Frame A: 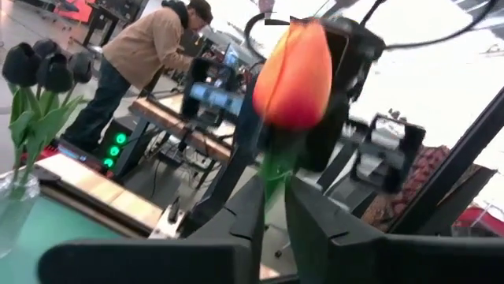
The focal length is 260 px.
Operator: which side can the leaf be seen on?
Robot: left
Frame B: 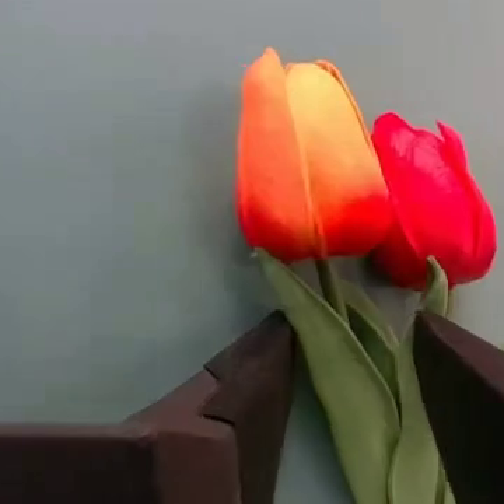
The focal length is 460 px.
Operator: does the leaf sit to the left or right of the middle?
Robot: right
